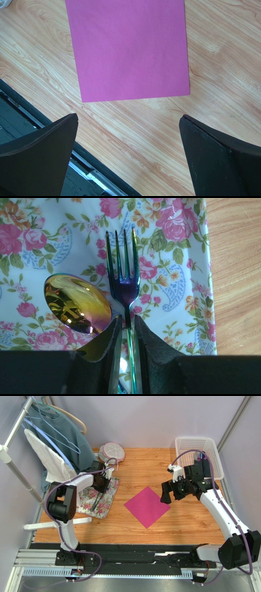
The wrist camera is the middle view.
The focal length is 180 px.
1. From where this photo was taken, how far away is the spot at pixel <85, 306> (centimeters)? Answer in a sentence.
Along the camera's viewing axis, the spot at pixel <85, 306> is 12.2 centimeters out.
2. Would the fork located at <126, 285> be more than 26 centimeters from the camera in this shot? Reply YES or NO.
NO
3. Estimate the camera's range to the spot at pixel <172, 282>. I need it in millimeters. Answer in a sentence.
The spot at pixel <172, 282> appears at a camera distance of 143 millimeters.
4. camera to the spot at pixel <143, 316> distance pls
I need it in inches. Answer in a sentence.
The spot at pixel <143, 316> lies at roughly 6.0 inches from the camera.
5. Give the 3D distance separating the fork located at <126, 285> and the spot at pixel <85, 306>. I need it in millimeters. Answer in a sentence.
The direct distance between the fork located at <126, 285> and the spot at pixel <85, 306> works out to 35 millimeters.
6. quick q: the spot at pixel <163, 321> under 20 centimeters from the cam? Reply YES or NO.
YES
